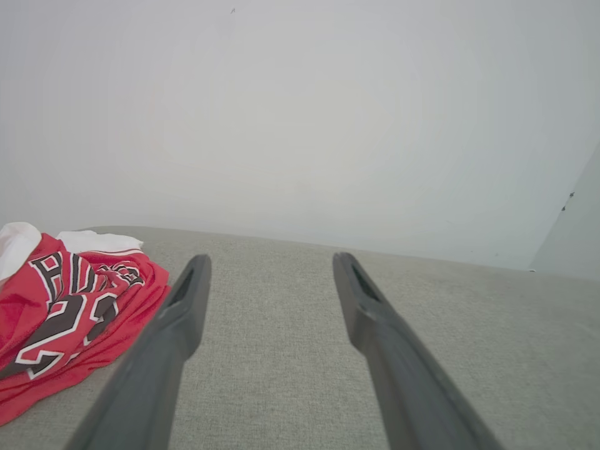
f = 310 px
**Question:** Is the point at column 257, row 55 nearer to the camera than the point at column 457, row 319, or the other way round?
**Answer:** the point at column 457, row 319

**Question:** Camera-to-point at column 344, row 121 range?
**Answer:** around 59.0cm

**Question:** Camera distance of the point at column 590, row 349?
**Answer:** around 36.0cm

**Question:** Am I right that the point at column 269, row 15 is closer to the camera than the point at column 492, row 371, or not? Reply YES or NO.
**Answer:** NO

**Question:** The point at column 402, row 144 — depth?
**Answer:** around 62.9cm

**Question:** Distance, the point at column 590, row 349 to the point at column 457, row 319?
**Answer:** around 15.2cm

